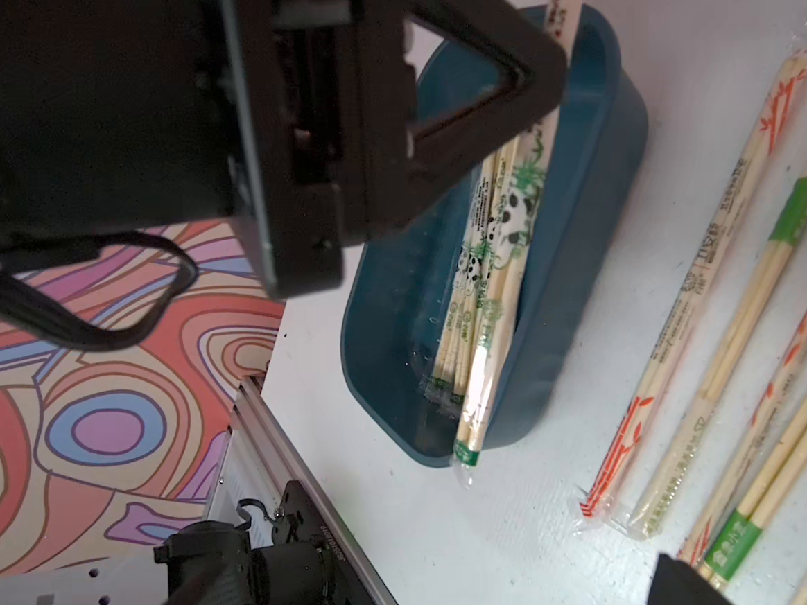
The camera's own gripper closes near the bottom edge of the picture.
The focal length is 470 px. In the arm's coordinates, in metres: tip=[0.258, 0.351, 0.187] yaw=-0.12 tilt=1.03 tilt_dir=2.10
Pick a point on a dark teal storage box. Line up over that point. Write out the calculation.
Dark teal storage box: at (399, 329)
Spot straight below the gripper: (719, 527)
Offset right in the image: about -0.222 m
Offset up in the image: about 0.125 m
Image right, in the arm's axes = (cos(yaw), sin(yaw)) = (cos(-0.12), sin(-0.12)) = (0.993, -0.120)
Image up, in the arm's axes = (-sin(yaw), cos(yaw)) = (0.120, 0.993)
Move = offset right * image right + offset up * image up = -0.222 * (0.993, -0.120) + 0.125 * (0.120, 0.993) = (-0.205, 0.151) m
Target = tip + move = (0.258, 0.351) + (-0.205, 0.151) = (0.053, 0.502) m
Distance to move = sqrt((-0.205)^2 + 0.151^2) = 0.255 m
Lined up to begin with (within 0.02 m)? 0.255 >= 0.02, so no
